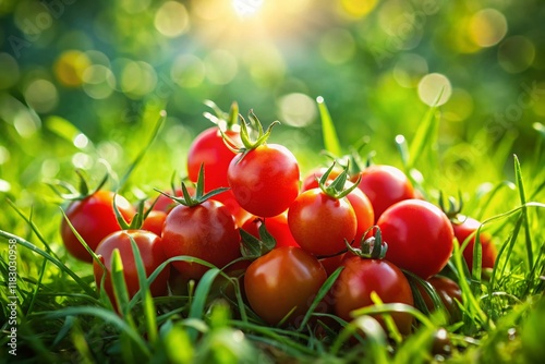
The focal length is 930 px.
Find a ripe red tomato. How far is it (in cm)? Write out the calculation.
Pixel: (283, 283)
Endpoints: (252, 307), (316, 259)
Size in pixels = √((316 - 252)² + (307 - 259)²) = 80 px
Physical size ≈ 3.1 cm
Distance from the camera = focal length · physical size / size in pixels = 930 · 3.1 / 80 = 36.0 cm
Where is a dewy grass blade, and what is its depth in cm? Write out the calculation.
Pixel: (524, 213)
Endpoints: (516, 155), (531, 269)
Size in pixels = √((531 - 516)² + (269 - 155)²) = 115 px
Physical size ≈ 4.7 cm
Distance from the camera = focal length · physical size / size in pixels = 930 · 4.7 / 115 = 38.0 cm
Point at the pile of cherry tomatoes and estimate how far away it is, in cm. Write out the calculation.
Pixel: (280, 231)
Endpoints: (68, 211), (493, 251)
Size in pixels = √((493 - 68)² + (251 - 211)²) = 427 px
Physical size ≈ 17.1 cm
Distance from the camera = focal length · physical size / size in pixels = 930 · 17.1 / 427 = 37.2 cm
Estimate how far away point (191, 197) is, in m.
0.376
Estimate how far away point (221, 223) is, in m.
0.370
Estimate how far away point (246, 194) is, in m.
0.367
